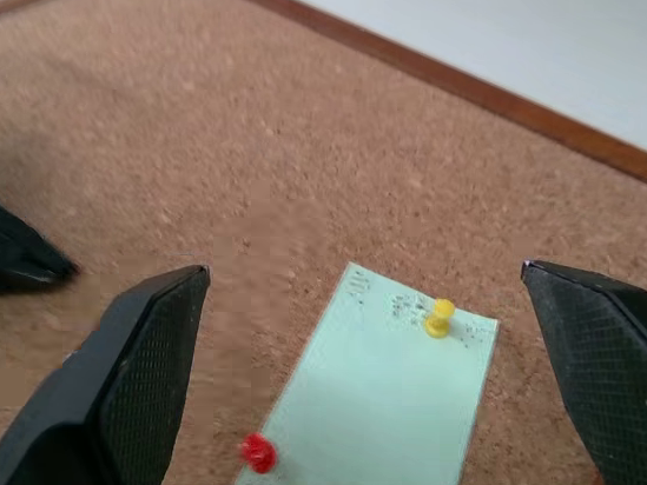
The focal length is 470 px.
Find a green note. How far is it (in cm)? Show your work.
Location: (369, 425)
Endpoints: (290, 381), (465, 451)
Apparent span = sqrt((465 - 290)^2 + (451 - 381)^2) = 188 px
Real span ≈ 5.0 cm
Depth = focal length * real span / apparent span = 470 * 5.0 / 188 = 12.5 cm
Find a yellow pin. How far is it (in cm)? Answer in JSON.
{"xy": [437, 321], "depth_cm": 13.9}
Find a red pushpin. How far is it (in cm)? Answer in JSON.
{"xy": [259, 453], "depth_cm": 11.7}
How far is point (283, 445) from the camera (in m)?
0.121
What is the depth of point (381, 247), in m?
0.163
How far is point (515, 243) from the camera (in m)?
0.164
